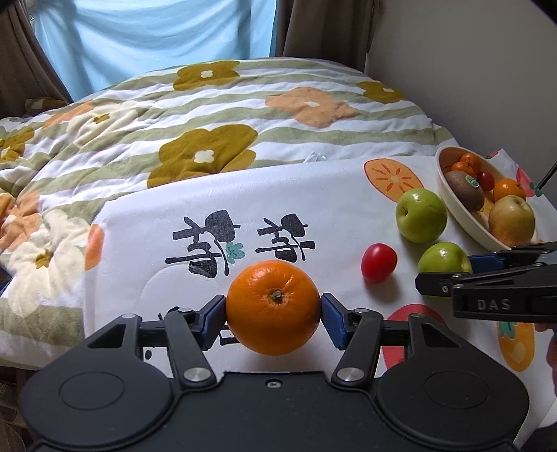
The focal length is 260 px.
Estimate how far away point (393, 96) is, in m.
0.84
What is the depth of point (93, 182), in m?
0.54
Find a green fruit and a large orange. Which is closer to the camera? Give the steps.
Green fruit: pixel (420, 211), depth ≈ 20.9 cm
Large orange: pixel (273, 306), depth ≈ 12.8 cm
Comparison: 12.8 < 20.9
Closer to the camera: large orange
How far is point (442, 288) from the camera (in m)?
0.16
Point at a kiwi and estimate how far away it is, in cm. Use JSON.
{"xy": [467, 188], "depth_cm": 24.5}
